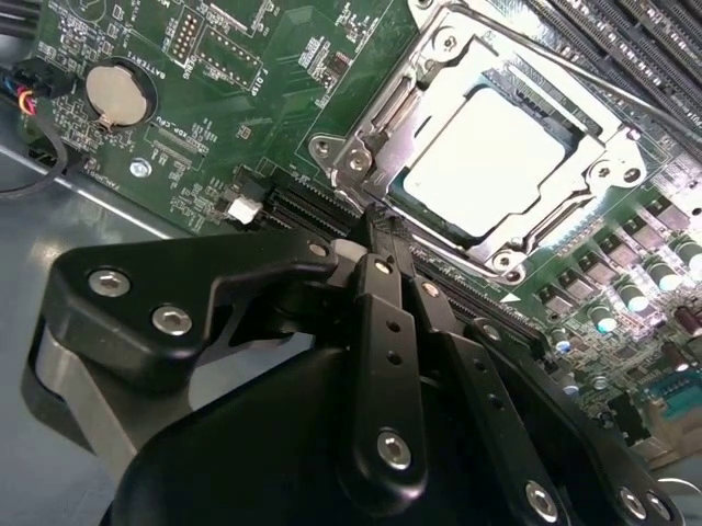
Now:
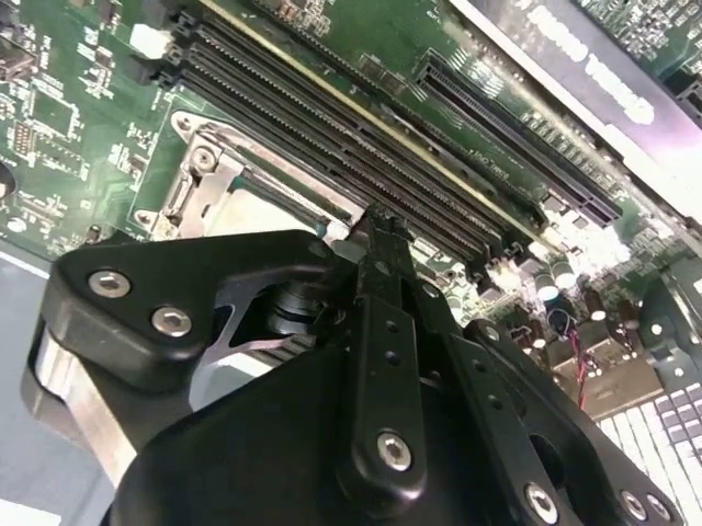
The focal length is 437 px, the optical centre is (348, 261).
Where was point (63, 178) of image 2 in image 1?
[224, 92]
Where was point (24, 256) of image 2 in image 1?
[140, 215]
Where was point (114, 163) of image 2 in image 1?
[304, 67]
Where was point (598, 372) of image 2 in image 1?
out of view
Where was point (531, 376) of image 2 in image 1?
on the gripper
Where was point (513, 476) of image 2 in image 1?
on the gripper
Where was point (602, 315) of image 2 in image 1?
out of view
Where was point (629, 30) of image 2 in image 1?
out of view
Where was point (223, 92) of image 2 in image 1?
out of view
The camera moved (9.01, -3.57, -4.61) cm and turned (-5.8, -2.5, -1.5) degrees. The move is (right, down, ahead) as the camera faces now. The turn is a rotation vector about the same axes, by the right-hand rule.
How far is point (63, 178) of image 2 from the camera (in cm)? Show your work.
Same point in image 1: (224, 92)
Lens distortion: small
With the camera's turn undone = (224, 92) rotated by (5.8, 2.5, 1.5) degrees = (244, 38)
Disparity in x = 244 - 63 = 181 px
Pixels from centre = 244 - 348 = -104 px
Depth = (focal length * move right - pixels from centre * move ahead) / disparity = (437 * 9.01 - (-104) * (-4.61)) / 181 = (3937.37 - 479.44) / 181 = 3457.93 / 181 = 19.1 cm
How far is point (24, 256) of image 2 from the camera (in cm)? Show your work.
Same point in image 1: (140, 215)
Lens distortion: small
With the camera's turn undone = (140, 215) rotated by (5.8, 2.5, 1.5) degrees = (162, 166)
Disparity in x = 162 - 24 = 138 px
Pixels from centre = 162 - 348 = -186 px
Depth = (focal length * move right - pixels from centre * move ahead) / disparity = (437 * 9.01 - (-186) * (-4.61)) / 138 = (3937.37 - 857.46) / 138 = 3079.91 / 138 = 22.3 cm
